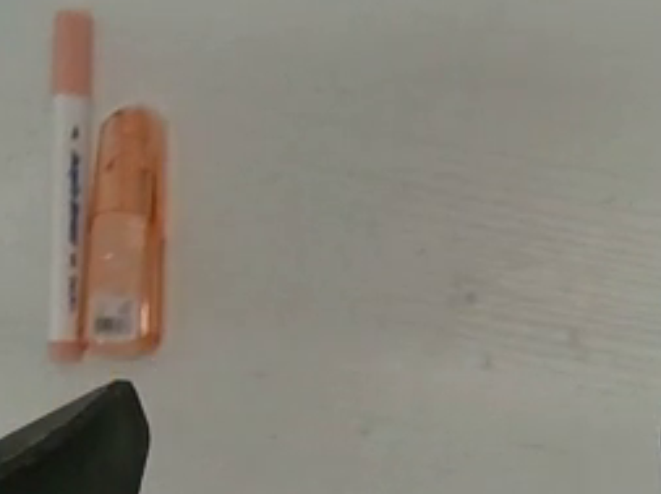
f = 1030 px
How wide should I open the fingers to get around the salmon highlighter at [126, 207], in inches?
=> 1.0
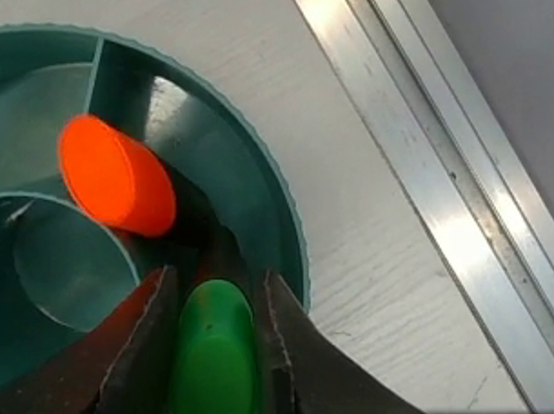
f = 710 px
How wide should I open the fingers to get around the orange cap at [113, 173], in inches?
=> 0.8
